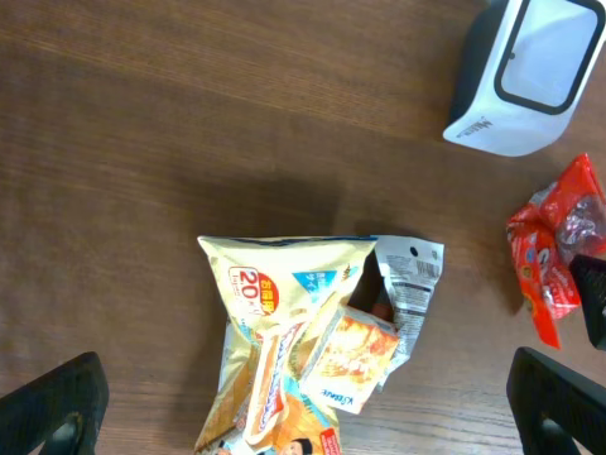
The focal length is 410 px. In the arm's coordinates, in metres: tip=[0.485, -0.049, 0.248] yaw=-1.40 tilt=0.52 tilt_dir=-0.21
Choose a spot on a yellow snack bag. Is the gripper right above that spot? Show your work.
Yellow snack bag: at (285, 278)
Spot straight below the gripper: (252, 285)
Error right in the image: about 0.023 m
Error up in the image: about 0.003 m
Image right, in the arm's axes = (cos(yaw), sin(yaw)) = (cos(-1.40), sin(-1.40)) = (0.170, -0.985)
Image up, in the arm's axes = (-sin(yaw), cos(yaw)) = (0.985, 0.170)
Move = error right * image right + error up * image up = 0.023 * (0.170, -0.985) + 0.003 * (0.985, 0.170) = (0.007, -0.022) m
New position = tip + move = (0.485, -0.049) + (0.007, -0.022) = (0.492, -0.071) m
Distance to move = sqrt(0.007^2 + (-0.022)^2) = 0.023 m
Lined up (within 0.02 m)? 0.023 >= 0.02, so no
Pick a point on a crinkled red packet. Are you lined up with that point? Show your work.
Crinkled red packet: at (566, 225)
Spot straight below the gripper: (252, 285)
Error right in the image: about 0.273 m
Error up in the image: about 0.045 m
Image right, in the arm's axes = (cos(yaw), sin(yaw)) = (cos(-1.40), sin(-1.40)) = (0.170, -0.985)
Image up, in the arm's axes = (-sin(yaw), cos(yaw)) = (0.985, 0.170)
Move = error right * image right + error up * image up = 0.273 * (0.170, -0.985) + 0.045 * (0.985, 0.170) = (0.091, -0.261) m
New position = tip + move = (0.485, -0.049) + (0.091, -0.261) = (0.576, -0.310) m
Distance to move = sqrt(0.091^2 + (-0.261)^2) = 0.276 m
Lined up (within 0.02 m)? 0.276 >= 0.02, so no
